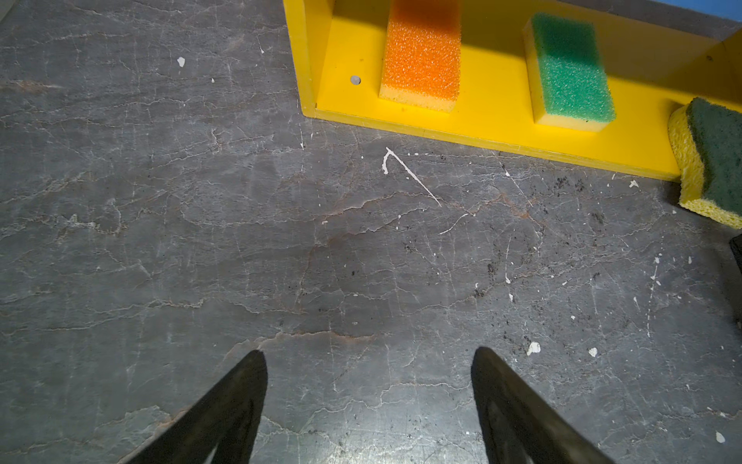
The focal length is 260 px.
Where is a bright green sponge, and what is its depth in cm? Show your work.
Pixel: (568, 81)
Endpoints: (528, 77), (603, 67)
Size in pixels = √((603 − 528)² + (77 − 67)²) = 76 px
Real size ≈ 7.3 cm
Distance = focal length × real size / size in pixels = 260 × 7.3 / 76 = 25.0 cm
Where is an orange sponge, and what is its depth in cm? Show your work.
Pixel: (421, 73)
Endpoints: (385, 47), (459, 56)
Size in pixels = √((459 − 385)² + (56 − 47)²) = 75 px
Real size ≈ 6.9 cm
Distance = focal length × real size / size in pixels = 260 × 6.9 / 75 = 23.9 cm
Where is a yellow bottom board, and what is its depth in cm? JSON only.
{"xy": [666, 66], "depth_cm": 30.3}
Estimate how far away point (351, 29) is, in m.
0.255
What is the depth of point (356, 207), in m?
0.219
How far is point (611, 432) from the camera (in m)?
0.195
